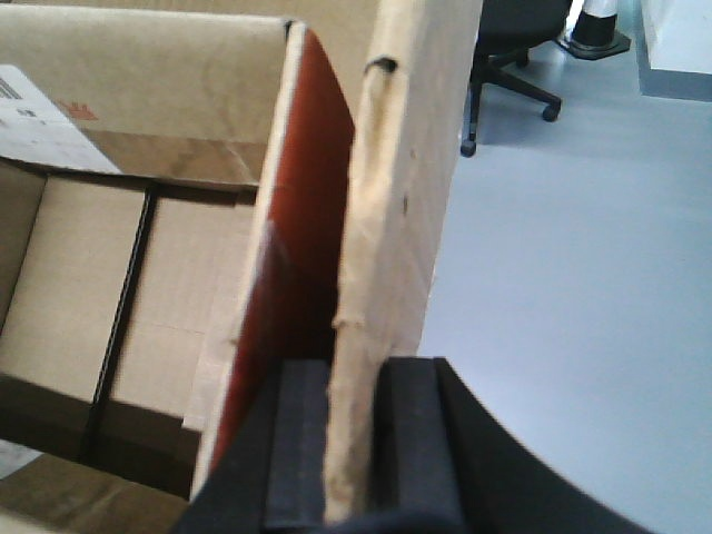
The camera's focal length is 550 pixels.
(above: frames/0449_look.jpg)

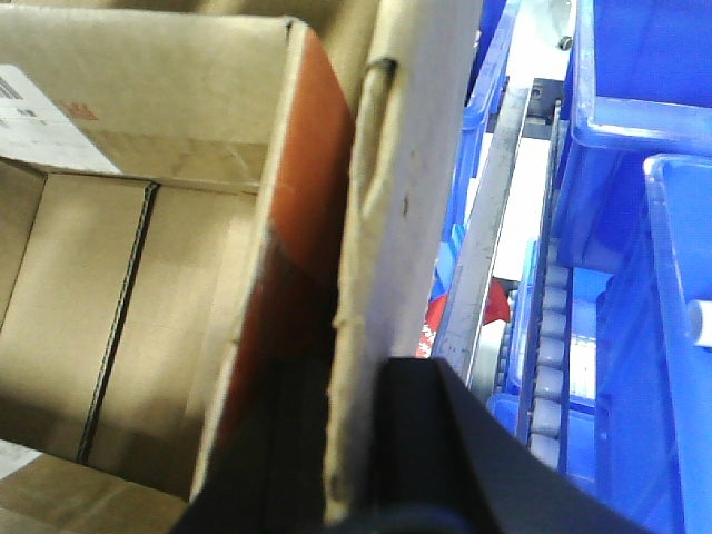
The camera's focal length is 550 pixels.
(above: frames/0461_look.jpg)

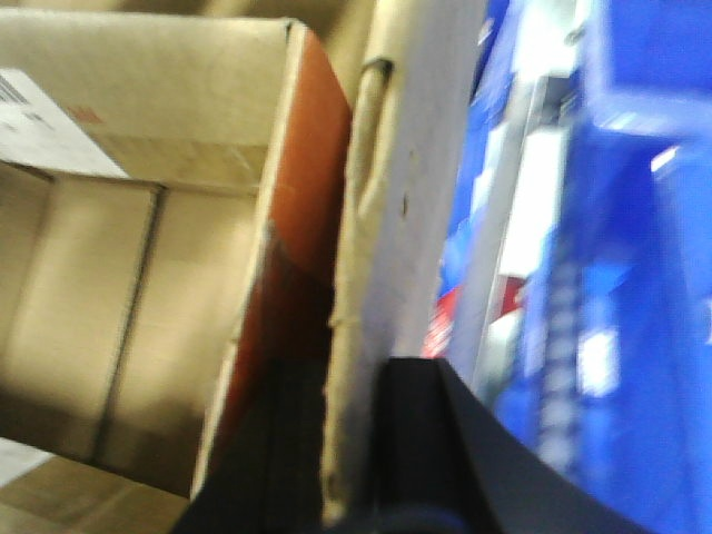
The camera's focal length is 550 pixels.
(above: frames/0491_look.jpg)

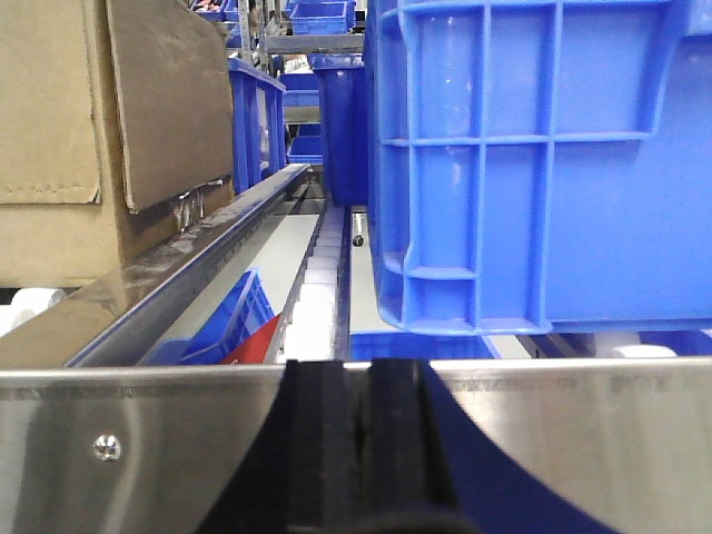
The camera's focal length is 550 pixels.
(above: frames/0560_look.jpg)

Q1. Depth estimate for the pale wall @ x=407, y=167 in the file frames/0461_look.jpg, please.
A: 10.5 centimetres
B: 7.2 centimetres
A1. A: 10.5 centimetres

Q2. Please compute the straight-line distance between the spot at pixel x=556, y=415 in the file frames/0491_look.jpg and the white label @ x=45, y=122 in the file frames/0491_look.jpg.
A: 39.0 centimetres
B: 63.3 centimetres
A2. A: 39.0 centimetres

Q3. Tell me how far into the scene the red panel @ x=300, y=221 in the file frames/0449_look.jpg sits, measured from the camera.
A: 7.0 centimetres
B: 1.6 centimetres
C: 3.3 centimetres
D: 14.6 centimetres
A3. D: 14.6 centimetres

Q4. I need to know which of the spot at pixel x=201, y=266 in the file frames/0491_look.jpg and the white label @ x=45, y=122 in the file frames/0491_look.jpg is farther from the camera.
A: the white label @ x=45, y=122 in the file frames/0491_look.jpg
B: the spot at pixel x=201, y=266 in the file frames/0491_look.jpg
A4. B: the spot at pixel x=201, y=266 in the file frames/0491_look.jpg

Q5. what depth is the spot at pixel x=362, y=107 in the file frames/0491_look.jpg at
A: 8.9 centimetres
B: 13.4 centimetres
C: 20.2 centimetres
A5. A: 8.9 centimetres

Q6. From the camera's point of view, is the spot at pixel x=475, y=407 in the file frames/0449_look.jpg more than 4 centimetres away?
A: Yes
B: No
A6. A: Yes

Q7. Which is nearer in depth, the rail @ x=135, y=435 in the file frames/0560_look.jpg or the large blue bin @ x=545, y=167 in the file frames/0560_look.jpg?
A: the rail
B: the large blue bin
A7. A: the rail

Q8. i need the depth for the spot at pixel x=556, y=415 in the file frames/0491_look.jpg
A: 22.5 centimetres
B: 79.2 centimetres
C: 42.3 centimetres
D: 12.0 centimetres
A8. C: 42.3 centimetres

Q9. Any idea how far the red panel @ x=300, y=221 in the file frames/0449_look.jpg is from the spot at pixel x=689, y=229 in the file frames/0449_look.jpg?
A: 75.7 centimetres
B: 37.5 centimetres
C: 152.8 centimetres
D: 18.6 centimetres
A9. C: 152.8 centimetres

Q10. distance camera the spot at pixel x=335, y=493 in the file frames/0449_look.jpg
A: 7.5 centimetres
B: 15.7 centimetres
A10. A: 7.5 centimetres

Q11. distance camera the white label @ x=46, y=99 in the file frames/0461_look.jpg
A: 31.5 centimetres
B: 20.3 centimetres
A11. B: 20.3 centimetres

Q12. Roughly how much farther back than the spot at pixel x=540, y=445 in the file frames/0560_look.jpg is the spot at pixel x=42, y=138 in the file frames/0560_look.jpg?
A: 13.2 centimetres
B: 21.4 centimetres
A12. A: 13.2 centimetres

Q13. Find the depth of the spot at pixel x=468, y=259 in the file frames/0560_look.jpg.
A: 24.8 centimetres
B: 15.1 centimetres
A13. A: 24.8 centimetres

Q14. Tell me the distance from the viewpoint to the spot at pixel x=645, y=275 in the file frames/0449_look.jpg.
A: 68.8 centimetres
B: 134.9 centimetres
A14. B: 134.9 centimetres

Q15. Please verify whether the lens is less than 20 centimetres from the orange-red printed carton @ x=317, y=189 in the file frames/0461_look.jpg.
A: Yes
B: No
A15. A: Yes

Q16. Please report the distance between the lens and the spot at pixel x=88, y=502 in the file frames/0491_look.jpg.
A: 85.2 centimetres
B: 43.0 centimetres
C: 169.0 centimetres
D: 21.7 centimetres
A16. D: 21.7 centimetres

